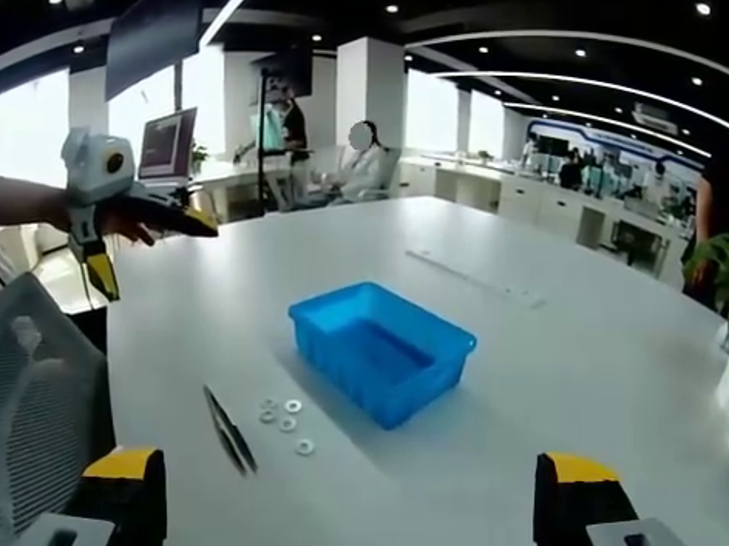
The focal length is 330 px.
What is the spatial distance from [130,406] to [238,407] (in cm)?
12.1

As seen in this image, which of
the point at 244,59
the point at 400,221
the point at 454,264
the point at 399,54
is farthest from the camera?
the point at 399,54

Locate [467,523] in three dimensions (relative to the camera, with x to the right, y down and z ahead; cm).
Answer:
(7.5, 17.4, 17.2)

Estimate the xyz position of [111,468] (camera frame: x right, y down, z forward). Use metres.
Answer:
(-0.078, 0.057, 0.064)

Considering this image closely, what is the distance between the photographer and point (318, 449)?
0.234 metres

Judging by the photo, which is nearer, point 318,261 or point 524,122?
point 318,261

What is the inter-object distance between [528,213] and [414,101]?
3063mm

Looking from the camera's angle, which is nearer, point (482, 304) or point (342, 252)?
point (482, 304)

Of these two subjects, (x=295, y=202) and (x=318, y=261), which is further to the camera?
(x=295, y=202)

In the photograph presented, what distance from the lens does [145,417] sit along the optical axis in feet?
0.781

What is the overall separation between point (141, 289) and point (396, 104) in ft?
14.461

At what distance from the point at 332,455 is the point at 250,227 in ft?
2.353

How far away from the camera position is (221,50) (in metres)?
3.147

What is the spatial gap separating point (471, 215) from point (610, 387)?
0.870 metres

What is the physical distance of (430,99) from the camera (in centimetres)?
467.6

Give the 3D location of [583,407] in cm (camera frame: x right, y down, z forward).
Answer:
(24.0, 13.8, 27.4)

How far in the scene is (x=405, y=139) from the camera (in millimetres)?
4610

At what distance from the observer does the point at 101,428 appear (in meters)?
0.226

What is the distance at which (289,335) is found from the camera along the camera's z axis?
38.6 centimetres

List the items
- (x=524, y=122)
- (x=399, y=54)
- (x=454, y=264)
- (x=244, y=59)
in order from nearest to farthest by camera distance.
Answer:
1. (x=454, y=264)
2. (x=244, y=59)
3. (x=399, y=54)
4. (x=524, y=122)

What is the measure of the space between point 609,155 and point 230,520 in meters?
5.854

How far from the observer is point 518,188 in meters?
2.484

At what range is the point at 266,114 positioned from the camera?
6.175 feet
